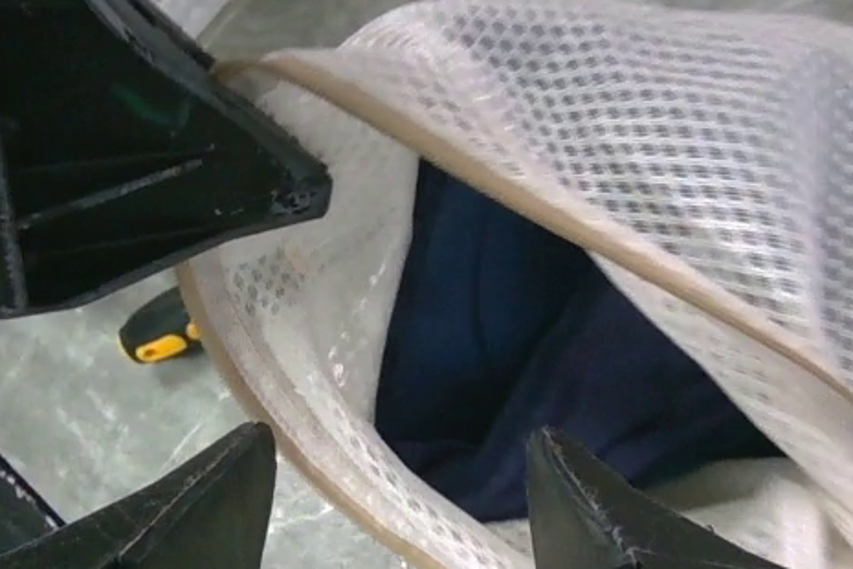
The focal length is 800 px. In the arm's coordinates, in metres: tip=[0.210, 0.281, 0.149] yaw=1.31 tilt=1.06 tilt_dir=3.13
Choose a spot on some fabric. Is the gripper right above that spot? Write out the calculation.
Fabric: pixel (527, 353)
Spot straight below the gripper: (512, 449)
Offset right in the picture ≈ 0.001 m
Offset up in the picture ≈ 0.027 m
Picture right, in the arm's axes = (cos(yaw), sin(yaw)) = (cos(1.31), sin(1.31)) = (0.258, 0.966)
Picture up, in the arm's axes = (-sin(yaw), cos(yaw)) = (-0.966, 0.258)
Move = offset right * picture right + offset up * picture up = 0.001 * (0.258, 0.966) + 0.027 * (-0.966, 0.258) = (-0.026, 0.008) m
New position = tip + move = (0.210, 0.281) + (-0.026, 0.008) = (0.184, 0.289) m
Length of the move = sqrt((-0.026)^2 + 0.008^2) = 0.027 m
Lined up (within 0.02 m)? 0.027 >= 0.02, so no
